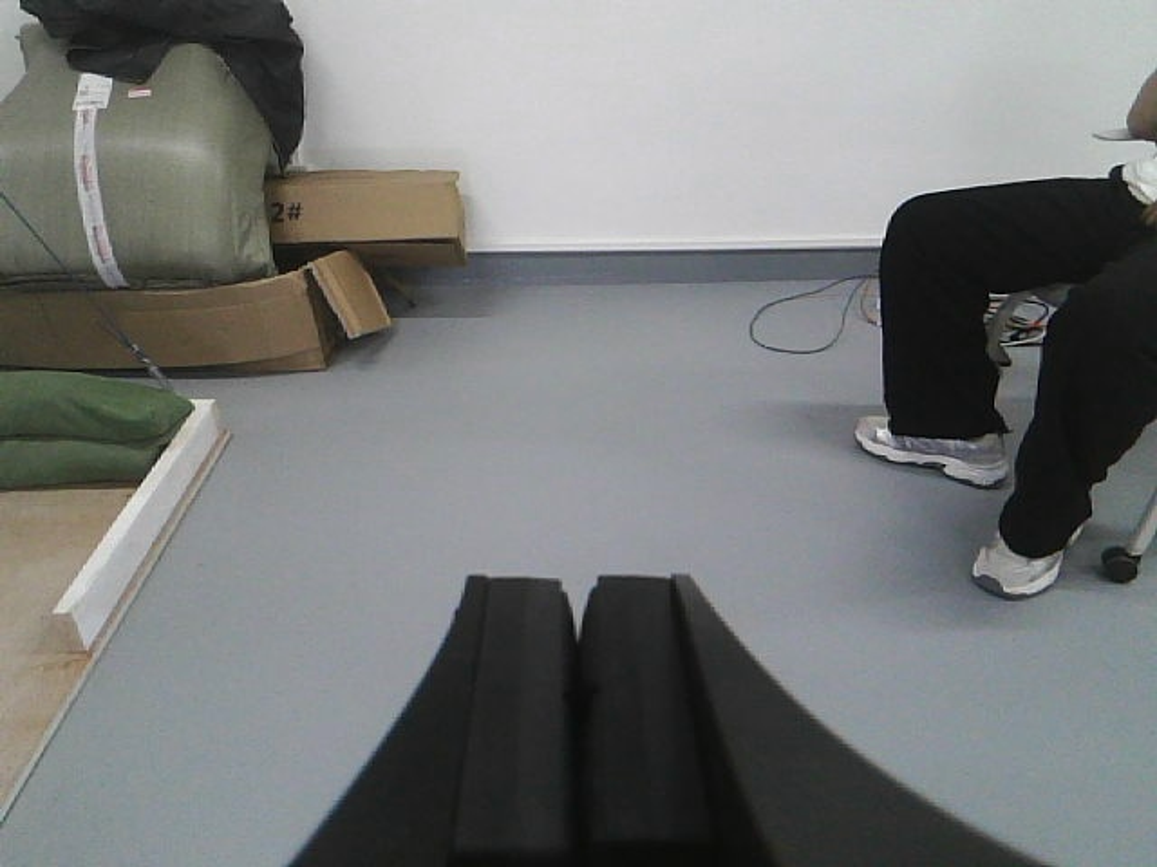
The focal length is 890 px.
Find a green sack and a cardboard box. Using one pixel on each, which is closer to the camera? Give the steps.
Green sack: at (75, 428), depth ~ 167.9 cm
Cardboard box: at (400, 217), depth ~ 228.3 cm
Comparison: 167.9 < 228.3
Closer: green sack
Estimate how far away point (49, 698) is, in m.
1.267
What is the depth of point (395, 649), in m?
1.364
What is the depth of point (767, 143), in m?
2.469
